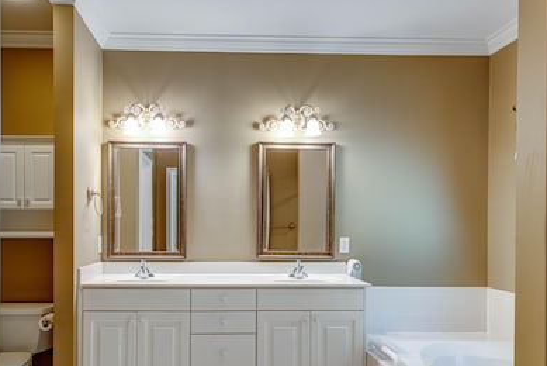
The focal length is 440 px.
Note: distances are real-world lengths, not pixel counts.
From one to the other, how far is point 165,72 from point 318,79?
1.11m

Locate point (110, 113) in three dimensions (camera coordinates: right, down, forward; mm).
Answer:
(-1174, -494, 3149)

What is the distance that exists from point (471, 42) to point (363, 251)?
167cm

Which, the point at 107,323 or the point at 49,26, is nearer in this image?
the point at 107,323

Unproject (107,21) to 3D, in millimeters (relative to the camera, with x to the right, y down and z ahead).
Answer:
(-1102, -1053, 2959)

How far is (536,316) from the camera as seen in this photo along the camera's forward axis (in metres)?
1.31

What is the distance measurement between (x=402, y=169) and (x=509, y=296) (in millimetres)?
1108

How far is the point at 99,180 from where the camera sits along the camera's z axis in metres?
3.04

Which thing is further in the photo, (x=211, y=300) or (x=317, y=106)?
(x=317, y=106)

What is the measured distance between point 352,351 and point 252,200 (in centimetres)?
123

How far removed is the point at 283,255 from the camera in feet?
10.5

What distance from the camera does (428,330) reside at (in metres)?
3.25

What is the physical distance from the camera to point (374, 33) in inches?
129

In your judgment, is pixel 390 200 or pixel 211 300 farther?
pixel 390 200

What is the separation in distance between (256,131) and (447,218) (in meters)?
1.54

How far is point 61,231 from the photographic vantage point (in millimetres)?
2457

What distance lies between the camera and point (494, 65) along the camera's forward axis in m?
3.46

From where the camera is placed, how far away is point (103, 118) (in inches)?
123

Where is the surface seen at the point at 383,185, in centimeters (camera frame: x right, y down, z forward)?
(79, 3, 337)

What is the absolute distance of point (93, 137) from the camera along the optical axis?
9.58 feet

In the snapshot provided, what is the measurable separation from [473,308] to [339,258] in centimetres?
103
